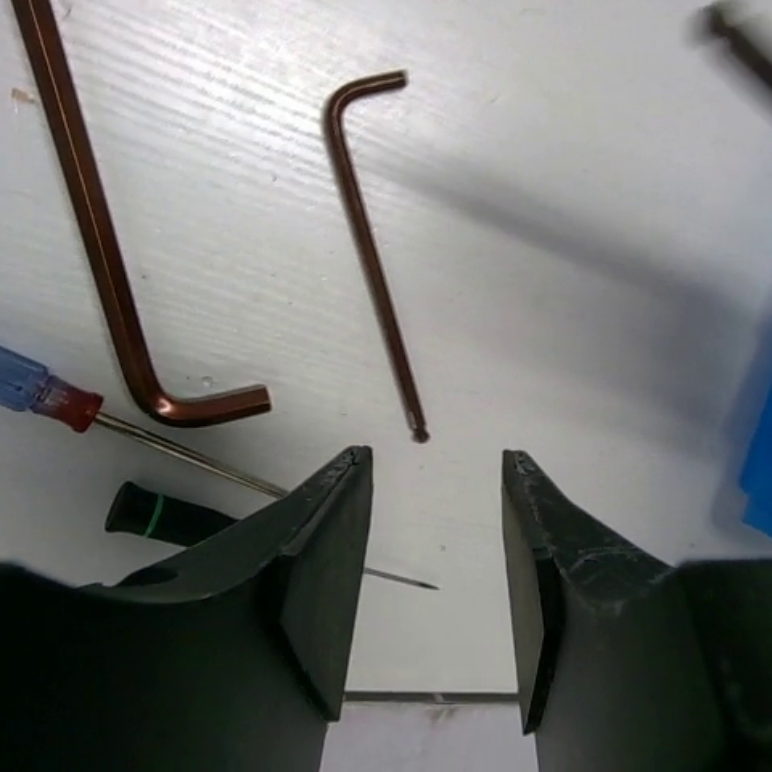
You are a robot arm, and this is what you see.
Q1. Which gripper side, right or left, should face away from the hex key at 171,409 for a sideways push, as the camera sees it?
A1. right

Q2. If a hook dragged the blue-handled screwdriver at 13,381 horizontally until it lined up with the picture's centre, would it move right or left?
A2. right

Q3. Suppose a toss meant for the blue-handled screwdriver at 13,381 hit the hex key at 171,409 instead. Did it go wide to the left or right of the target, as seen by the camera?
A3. right

